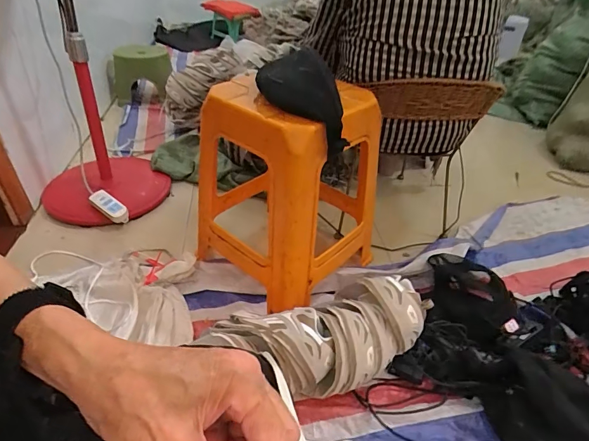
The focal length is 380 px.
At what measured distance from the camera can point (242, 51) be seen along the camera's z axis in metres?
2.016

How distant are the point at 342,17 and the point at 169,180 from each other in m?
0.734

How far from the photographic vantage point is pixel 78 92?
43.09 inches

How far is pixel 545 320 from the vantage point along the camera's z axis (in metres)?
0.892

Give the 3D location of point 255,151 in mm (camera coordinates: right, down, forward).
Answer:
(-77, -136, 752)

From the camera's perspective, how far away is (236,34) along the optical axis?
221.5cm

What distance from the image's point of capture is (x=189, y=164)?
1.318 m

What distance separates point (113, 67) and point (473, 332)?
1.720 meters

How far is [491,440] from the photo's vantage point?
0.717 meters

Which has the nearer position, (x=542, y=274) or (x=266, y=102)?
(x=266, y=102)

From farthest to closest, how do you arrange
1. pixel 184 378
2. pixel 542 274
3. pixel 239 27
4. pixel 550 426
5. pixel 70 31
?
pixel 239 27, pixel 542 274, pixel 70 31, pixel 550 426, pixel 184 378

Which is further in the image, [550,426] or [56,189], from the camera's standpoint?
[56,189]

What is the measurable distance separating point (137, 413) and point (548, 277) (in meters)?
1.210

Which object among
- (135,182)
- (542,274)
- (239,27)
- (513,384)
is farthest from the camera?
(239,27)

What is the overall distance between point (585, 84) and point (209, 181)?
176.8 centimetres

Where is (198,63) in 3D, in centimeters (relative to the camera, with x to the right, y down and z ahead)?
(-35.6, -58.0, 142.4)

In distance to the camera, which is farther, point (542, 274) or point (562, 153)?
point (562, 153)

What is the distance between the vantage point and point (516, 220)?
129.5 cm

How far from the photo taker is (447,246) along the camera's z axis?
1037mm

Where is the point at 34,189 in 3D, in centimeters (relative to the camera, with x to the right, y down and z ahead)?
(-78.5, -9.4, 114.9)

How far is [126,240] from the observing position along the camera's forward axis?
43.12 inches

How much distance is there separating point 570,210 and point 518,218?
23.1cm

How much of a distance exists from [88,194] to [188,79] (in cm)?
56.3
